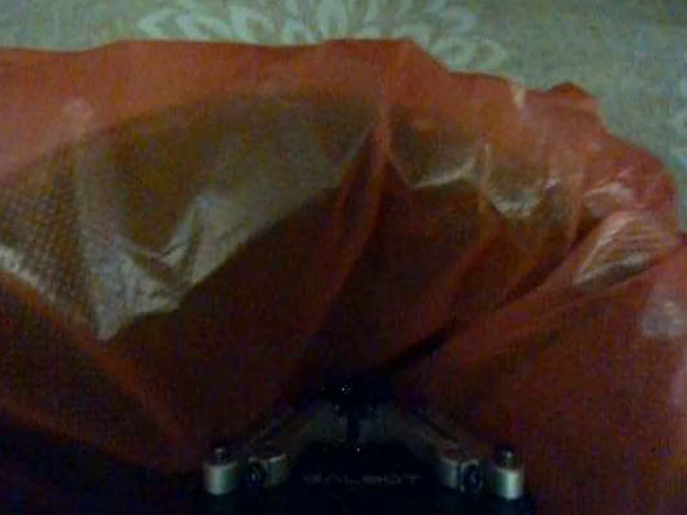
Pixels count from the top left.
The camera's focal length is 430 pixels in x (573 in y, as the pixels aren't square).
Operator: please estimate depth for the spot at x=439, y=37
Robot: 19.8 inches
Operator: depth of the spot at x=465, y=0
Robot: 21.0 inches
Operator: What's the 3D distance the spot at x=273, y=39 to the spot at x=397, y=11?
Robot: 6.1 inches
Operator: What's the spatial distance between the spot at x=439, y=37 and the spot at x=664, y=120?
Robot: 10.8 inches
